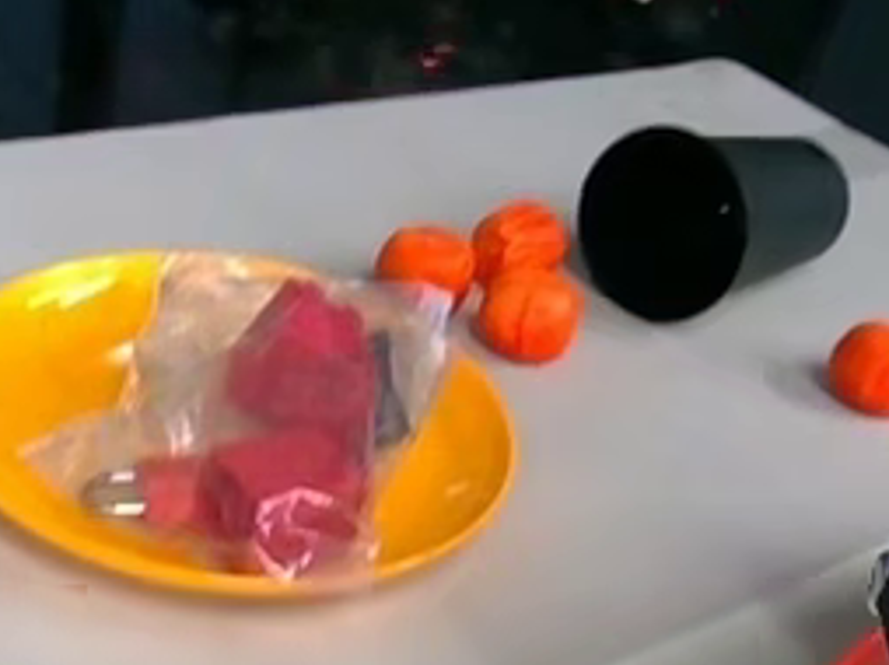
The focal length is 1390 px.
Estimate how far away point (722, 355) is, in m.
0.58
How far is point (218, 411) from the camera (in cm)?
43.4
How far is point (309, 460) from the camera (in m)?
0.41
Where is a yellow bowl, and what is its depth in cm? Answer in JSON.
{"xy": [36, 355], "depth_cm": 47.4}
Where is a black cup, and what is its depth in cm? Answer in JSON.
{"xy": [687, 215], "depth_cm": 59.7}
